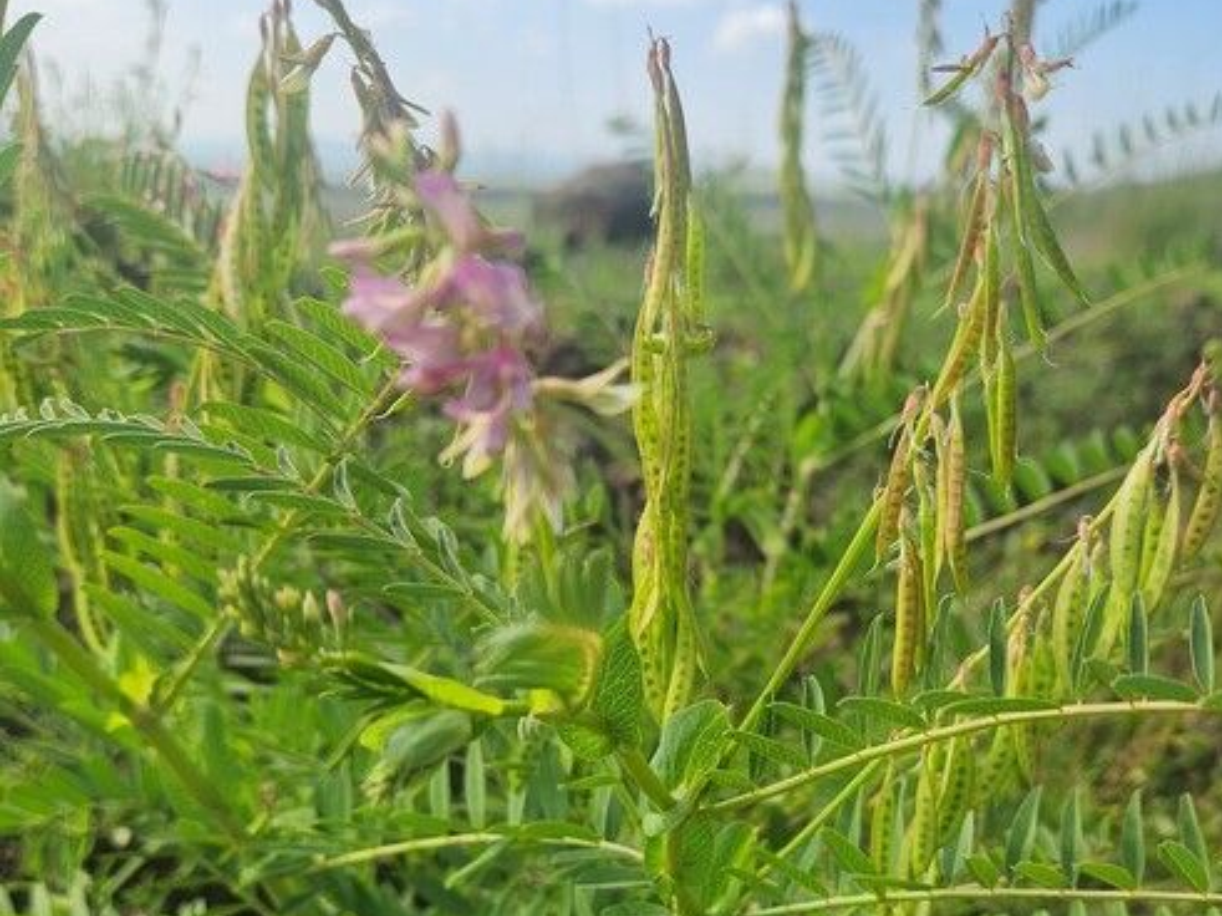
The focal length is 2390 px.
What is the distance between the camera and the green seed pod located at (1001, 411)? ~17.1 in
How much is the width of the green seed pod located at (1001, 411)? ~0.2 in
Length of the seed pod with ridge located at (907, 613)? ~1.3 in
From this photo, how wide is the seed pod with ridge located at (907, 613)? ~0.2 in
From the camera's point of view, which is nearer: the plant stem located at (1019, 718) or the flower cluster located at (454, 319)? The flower cluster
